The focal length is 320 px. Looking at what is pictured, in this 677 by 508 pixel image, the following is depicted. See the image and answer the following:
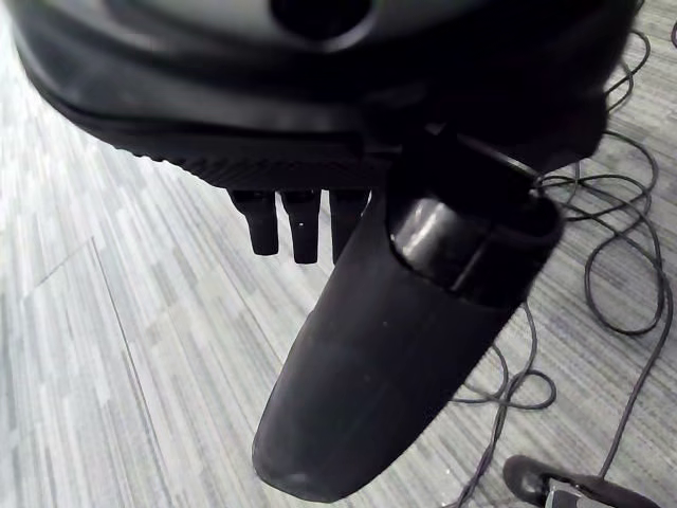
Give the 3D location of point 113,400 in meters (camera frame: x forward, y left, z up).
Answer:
(0.784, 0.590, -0.327)

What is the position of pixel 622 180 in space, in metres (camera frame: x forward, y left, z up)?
(0.576, -0.491, 0.159)

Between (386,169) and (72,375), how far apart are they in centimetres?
116.1

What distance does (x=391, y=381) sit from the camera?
65 mm

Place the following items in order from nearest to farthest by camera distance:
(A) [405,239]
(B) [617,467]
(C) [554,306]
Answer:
(A) [405,239] < (B) [617,467] < (C) [554,306]

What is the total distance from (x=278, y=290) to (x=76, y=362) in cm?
64.1

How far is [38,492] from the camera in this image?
0.756 metres

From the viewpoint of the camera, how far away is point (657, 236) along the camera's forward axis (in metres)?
0.521

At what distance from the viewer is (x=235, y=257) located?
82.5 centimetres

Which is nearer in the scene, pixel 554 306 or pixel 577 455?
pixel 577 455

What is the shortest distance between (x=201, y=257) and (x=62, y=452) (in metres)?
0.579

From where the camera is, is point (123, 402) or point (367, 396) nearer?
point (367, 396)

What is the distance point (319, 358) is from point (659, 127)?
0.836m

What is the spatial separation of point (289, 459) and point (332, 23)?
0.352 ft

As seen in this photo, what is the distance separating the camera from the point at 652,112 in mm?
610

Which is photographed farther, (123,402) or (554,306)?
(123,402)

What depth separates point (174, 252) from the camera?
35.83 inches

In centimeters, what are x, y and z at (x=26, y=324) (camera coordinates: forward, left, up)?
(102.1, 105.8, -18.3)

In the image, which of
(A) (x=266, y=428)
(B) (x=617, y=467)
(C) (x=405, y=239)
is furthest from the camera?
(B) (x=617, y=467)

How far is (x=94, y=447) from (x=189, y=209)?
0.648 metres

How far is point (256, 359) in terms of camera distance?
691mm

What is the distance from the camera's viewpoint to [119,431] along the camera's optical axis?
0.744 metres

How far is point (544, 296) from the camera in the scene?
0.542 meters
